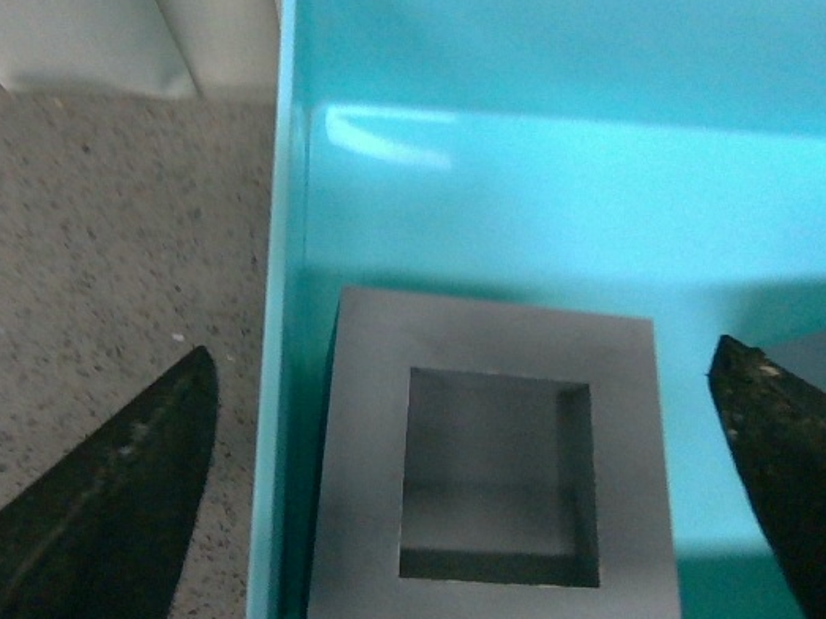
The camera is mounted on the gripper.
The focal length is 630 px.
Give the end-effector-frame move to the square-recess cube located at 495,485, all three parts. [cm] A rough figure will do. Right: 1 cm; down: 7 cm; forward: 3 cm
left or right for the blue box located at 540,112 Right
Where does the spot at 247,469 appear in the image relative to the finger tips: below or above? Below
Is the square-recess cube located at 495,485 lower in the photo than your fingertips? Yes
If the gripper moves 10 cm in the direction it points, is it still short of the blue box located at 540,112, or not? Yes
